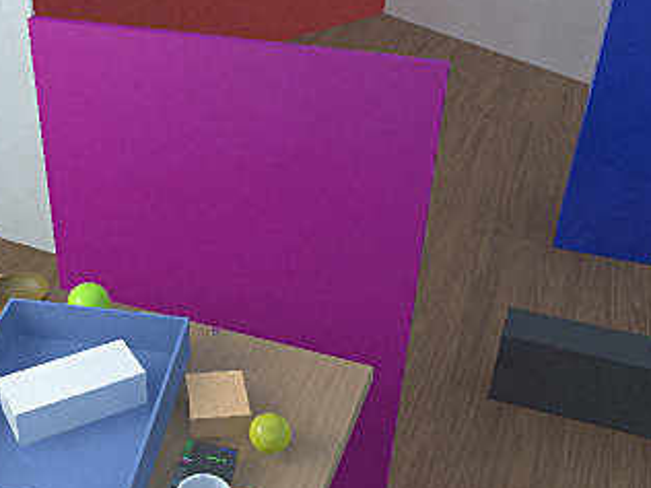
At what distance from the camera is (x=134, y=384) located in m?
1.27

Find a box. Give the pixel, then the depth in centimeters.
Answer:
(217, 404), 126.6 centimeters

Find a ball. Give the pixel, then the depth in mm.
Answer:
[270,433], 1214 mm

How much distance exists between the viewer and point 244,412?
1.26 metres

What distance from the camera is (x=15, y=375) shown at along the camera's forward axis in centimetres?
124.1

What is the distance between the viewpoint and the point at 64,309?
1381mm

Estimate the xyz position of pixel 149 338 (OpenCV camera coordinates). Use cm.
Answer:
(-28.0, 15.3, 139.7)

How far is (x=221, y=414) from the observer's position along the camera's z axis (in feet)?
4.10

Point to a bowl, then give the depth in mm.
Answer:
[17,289], 1520 mm

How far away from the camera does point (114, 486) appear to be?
1162mm

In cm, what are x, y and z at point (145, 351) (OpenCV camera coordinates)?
(-29.0, 17.5, 140.9)

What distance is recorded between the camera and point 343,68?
1.49 m

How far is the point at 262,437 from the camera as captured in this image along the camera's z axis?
121.5cm
